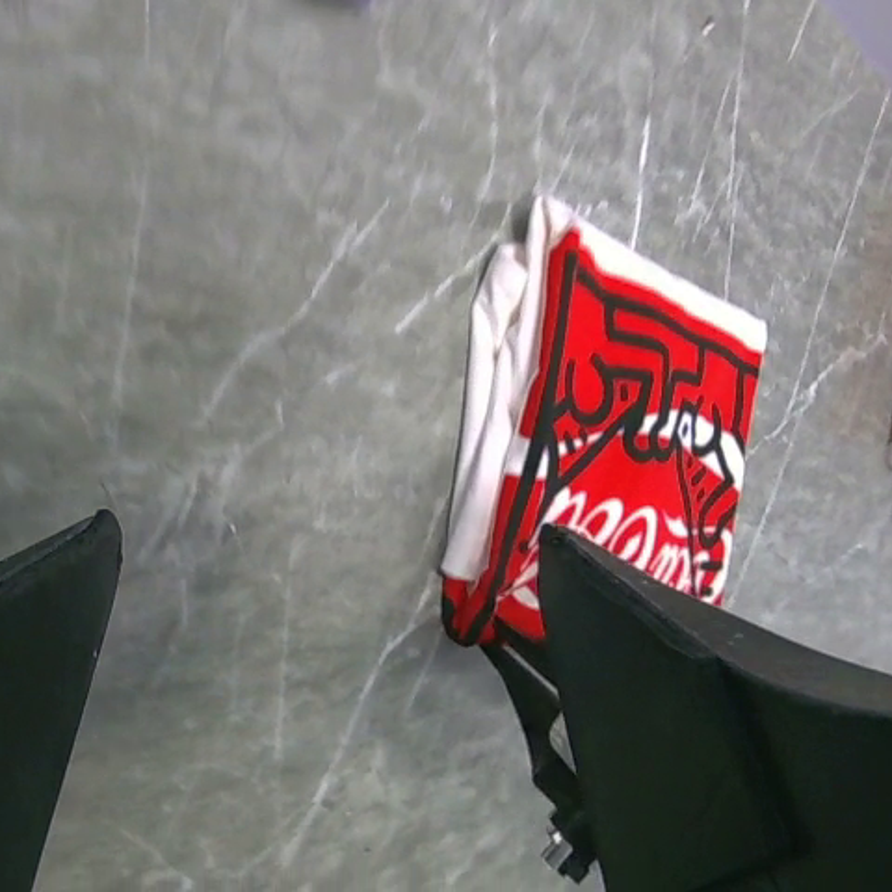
Q1. How far do the fingertips need to slide left or right to match up with the cloth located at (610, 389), in millimetres? Roughly is fine.
A1. 140 mm to the right.

Q2. Tell me whether the jaws would still fall short of the cloth once pushed 400 mm along their axis.
A2. No.

